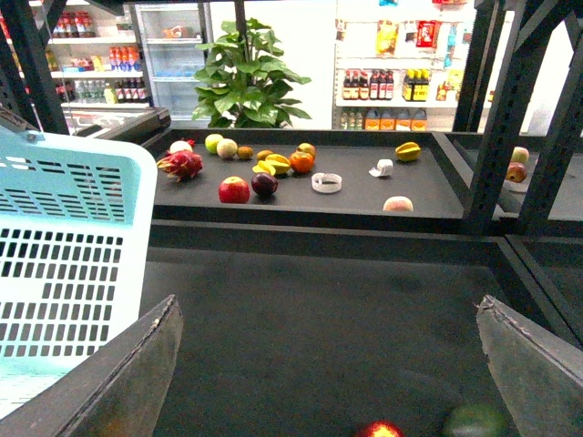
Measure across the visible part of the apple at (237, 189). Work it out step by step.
Real span ≈ 8.8 cm
Endpoints: (219, 189), (249, 189)
Apparent span = 249 − 219 = 30 px
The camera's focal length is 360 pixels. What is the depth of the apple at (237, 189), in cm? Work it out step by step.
Distance = focal length × real span / apparent span = 360 × 8.8 / 30 = 105.6 cm
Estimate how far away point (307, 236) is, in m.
0.843
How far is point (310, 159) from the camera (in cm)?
130.6
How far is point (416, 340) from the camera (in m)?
0.659
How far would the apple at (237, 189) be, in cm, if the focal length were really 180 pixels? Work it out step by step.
Distance = focal length × real span / apparent span = 180 × 8.8 / 30 = 52.8 cm
